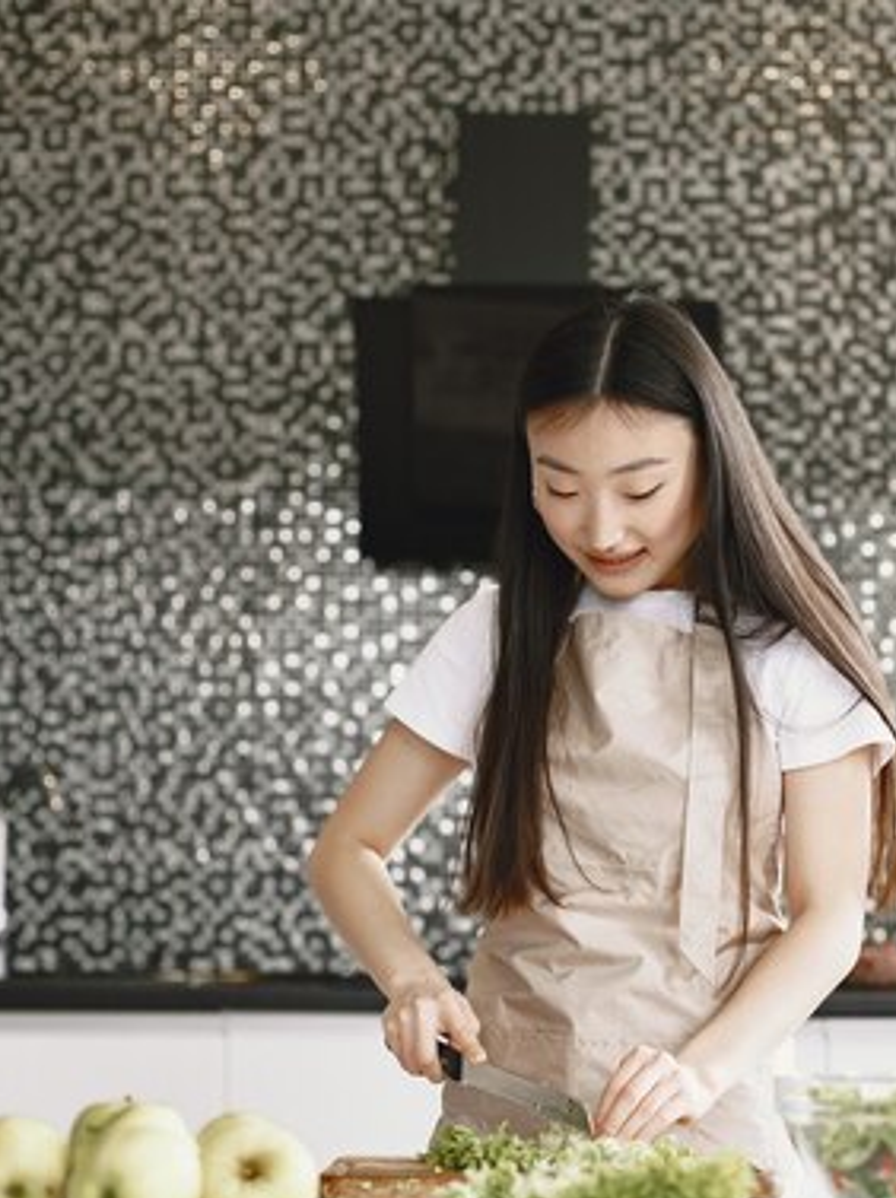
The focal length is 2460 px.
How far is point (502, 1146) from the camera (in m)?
1.614
